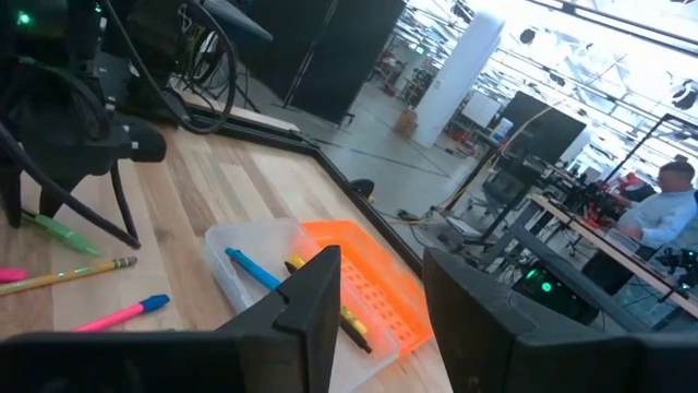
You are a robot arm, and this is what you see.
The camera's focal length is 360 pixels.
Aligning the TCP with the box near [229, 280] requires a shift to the left.
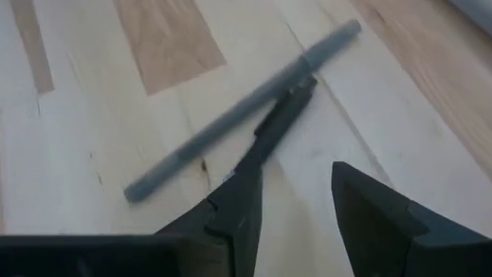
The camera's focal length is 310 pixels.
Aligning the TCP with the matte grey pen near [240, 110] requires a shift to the left.
